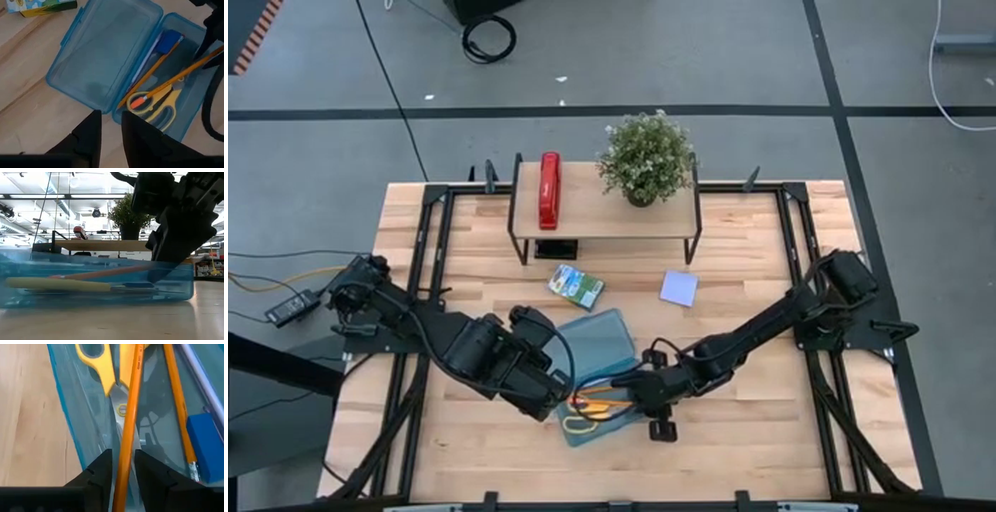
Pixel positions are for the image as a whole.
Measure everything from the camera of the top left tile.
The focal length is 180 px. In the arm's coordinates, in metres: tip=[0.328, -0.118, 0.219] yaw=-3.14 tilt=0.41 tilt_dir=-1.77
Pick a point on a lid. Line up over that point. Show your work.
Lid: at (107, 46)
Spot straight below the gripper: (91, 105)
Gap right in the image ~ 0.027 m
Gap up in the image ~ 0.106 m
Image right, in the arm's axes = (cos(yaw), sin(yaw)) = (cos(-3.14), sin(-3.14)) = (-1.000, -0.002)
Image up, in the arm's axes = (-sin(yaw), cos(yaw)) = (0.002, -1.000)
Move = gap right * image right + gap up * image up = 0.027 * (-1.000, -0.002) + 0.106 * (0.002, -1.000) = (-0.027, -0.106) m
New position = tip + move = (0.328, -0.118) + (-0.027, -0.106) = (0.301, -0.224) m
Length of the move = sqrt((-0.027)**2 + (-0.106)**2) = 0.109 m
Lined up to begin with (within 0.02 m)? 0.109 >= 0.02, so no
